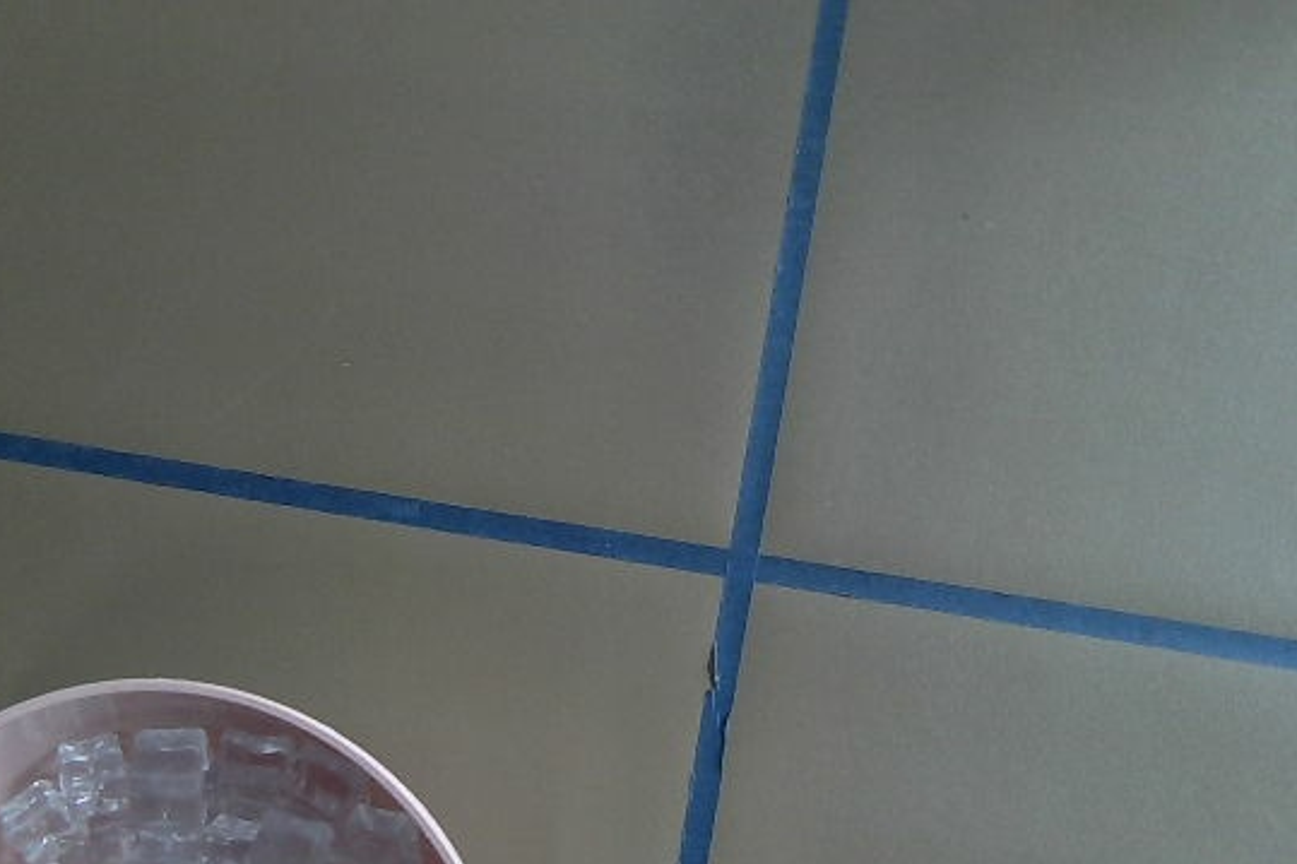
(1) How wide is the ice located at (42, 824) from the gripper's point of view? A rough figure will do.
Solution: 0.02 metres
